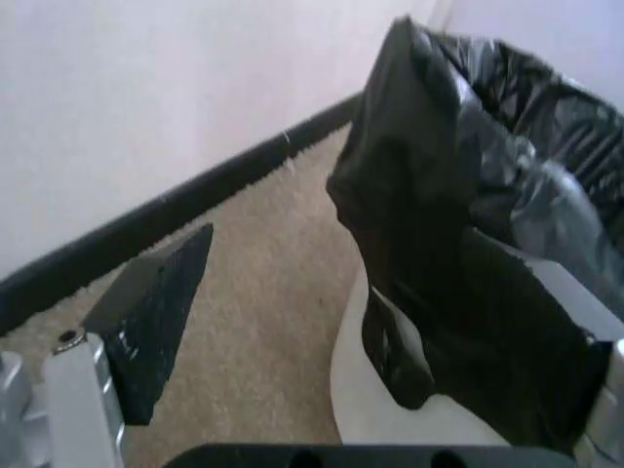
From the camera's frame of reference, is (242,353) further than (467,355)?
Yes

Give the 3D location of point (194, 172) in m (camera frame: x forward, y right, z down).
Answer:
(0.428, -0.156, -0.066)

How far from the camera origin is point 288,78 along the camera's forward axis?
0.498m

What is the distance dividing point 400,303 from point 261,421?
0.208 metres

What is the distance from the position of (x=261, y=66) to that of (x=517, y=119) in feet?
1.030

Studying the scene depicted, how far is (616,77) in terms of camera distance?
2.379ft

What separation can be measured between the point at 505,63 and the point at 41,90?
1.331ft

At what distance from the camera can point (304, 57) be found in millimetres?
505

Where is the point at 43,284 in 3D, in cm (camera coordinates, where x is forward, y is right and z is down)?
(31.9, -27.2, 3.7)

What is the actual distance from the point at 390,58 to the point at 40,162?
29.9cm

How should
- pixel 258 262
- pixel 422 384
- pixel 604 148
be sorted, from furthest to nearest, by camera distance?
1. pixel 258 262
2. pixel 604 148
3. pixel 422 384

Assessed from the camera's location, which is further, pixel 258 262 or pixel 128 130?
pixel 258 262

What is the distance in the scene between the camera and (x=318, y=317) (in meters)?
0.432

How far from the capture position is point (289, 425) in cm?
34.3

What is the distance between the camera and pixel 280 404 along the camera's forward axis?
354 millimetres

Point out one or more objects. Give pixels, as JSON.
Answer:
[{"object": "round white plastic trash bin", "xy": [391, 406]}]

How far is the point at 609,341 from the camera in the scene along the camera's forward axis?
6.8 cm

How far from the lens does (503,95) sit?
0.983 feet
